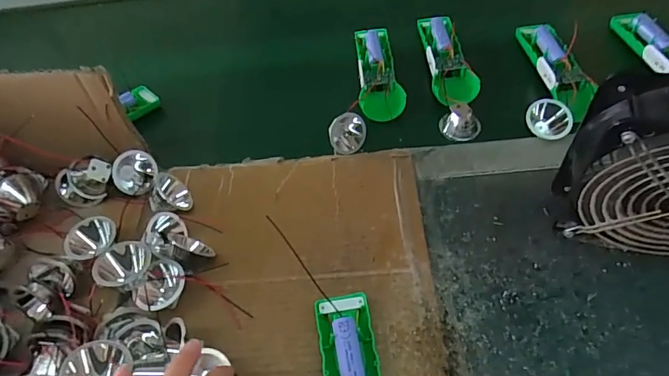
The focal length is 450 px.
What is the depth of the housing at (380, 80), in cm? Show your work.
Edge pixels: (378, 28), (383, 122)
Actual span ≈ 11.0 cm
Span in the image = √((383 − 378)² + (122 − 28)²) = 94 px
Distance from the camera = focal length × actual span ÷ span in the image = 450 × 11.0 ÷ 94 = 52.7 cm
